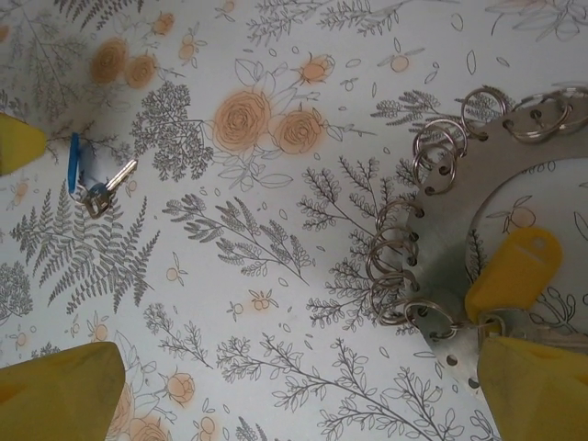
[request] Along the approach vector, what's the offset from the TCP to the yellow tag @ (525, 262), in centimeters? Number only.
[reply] 5.6
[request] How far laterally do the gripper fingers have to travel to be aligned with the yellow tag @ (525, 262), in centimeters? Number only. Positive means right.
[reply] +9.4
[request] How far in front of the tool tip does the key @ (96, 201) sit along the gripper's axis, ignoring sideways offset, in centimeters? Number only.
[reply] 17.1
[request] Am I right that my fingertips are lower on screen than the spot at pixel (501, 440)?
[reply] no
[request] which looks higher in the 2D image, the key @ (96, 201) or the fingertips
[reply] the key @ (96, 201)
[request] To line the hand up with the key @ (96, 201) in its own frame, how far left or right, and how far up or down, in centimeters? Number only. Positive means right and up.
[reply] [-14.5, -2.5]
